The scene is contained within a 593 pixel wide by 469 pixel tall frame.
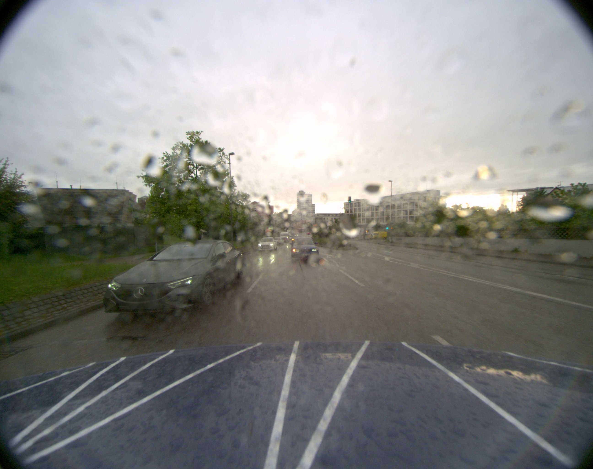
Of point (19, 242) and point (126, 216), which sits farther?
point (126, 216)

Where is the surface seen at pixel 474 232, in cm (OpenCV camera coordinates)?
(1497, -34, 1763)

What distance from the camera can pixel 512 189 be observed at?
66184 millimetres

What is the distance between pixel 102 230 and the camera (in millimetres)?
23213

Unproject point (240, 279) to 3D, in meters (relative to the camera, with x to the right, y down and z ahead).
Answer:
(-2.11, 1.59, 7.68)

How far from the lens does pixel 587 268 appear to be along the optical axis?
9004 millimetres

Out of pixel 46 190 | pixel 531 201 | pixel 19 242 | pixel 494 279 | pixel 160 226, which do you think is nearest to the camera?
pixel 494 279

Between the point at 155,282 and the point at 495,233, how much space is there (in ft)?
75.5

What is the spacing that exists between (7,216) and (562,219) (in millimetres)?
31959

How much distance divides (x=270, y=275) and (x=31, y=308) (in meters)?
6.31

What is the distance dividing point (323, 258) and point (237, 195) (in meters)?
19.2

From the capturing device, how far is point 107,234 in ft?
78.6

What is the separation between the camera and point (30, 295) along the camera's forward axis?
4510 millimetres

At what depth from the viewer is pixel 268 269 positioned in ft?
34.8

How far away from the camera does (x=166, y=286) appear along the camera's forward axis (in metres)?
4.06

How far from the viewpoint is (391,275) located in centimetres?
817

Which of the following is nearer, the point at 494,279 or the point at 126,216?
the point at 494,279

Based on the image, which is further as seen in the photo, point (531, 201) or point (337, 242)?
point (531, 201)

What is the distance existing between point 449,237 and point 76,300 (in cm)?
2587

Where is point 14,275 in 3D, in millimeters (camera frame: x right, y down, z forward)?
(-7828, 1067, 5754)

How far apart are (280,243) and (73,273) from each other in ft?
90.2

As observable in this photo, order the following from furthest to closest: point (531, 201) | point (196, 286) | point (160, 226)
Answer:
point (531, 201), point (160, 226), point (196, 286)

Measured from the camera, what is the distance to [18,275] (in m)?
5.81
